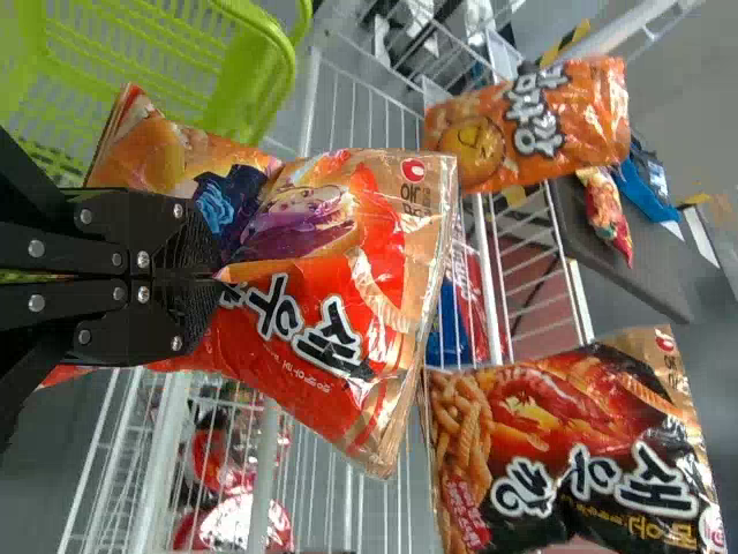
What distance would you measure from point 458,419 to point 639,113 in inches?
70.60

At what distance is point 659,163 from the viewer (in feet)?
5.46

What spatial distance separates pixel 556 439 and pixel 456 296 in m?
0.21

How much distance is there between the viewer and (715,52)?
60.21 inches

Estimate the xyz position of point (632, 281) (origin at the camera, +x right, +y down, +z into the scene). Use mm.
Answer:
(722, 19, 1263)

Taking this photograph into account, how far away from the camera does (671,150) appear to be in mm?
1827

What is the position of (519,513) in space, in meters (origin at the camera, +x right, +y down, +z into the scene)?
(0.100, 0.165, 0.311)

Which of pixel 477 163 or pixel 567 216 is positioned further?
pixel 567 216

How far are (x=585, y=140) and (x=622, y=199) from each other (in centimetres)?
122.2

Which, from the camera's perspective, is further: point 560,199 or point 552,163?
point 560,199

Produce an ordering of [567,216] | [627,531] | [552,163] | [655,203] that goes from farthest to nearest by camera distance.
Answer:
1. [655,203]
2. [567,216]
3. [552,163]
4. [627,531]

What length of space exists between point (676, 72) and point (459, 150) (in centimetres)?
160.7

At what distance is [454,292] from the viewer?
0.51 meters

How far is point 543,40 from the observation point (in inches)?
88.94

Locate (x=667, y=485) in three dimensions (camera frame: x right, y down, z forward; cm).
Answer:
(18.5, 13.4, 28.5)

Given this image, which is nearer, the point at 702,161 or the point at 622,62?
the point at 622,62

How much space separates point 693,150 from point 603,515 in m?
2.00

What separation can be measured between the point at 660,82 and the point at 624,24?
1.48m

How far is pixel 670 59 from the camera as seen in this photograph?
162.3cm

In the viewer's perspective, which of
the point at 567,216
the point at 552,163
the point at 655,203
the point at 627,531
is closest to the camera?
the point at 627,531

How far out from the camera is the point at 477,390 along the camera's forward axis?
0.37 metres

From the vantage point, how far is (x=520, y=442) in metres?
0.33

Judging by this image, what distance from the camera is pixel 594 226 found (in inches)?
46.47
